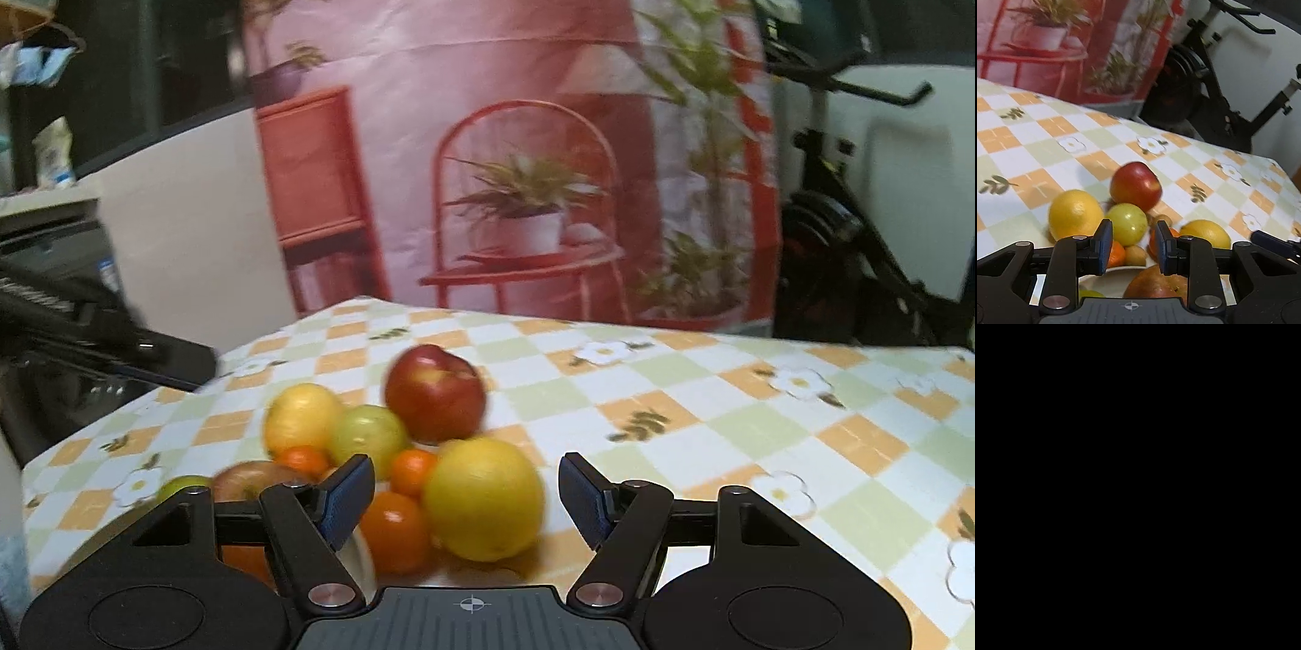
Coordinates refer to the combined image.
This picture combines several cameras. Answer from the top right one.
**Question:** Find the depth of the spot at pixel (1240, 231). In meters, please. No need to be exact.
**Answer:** It's 0.37 meters away.

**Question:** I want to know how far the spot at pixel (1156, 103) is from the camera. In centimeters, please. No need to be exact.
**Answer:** I'd estimate 150 centimeters.

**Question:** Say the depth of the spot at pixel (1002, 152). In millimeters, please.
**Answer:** 315 millimeters from the camera.

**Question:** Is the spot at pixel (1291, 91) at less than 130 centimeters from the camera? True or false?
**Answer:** True.

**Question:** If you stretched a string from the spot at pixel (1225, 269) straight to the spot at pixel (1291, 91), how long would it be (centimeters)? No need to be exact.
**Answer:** The distance is about 120 centimeters.

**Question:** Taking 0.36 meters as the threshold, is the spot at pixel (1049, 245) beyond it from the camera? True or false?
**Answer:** False.

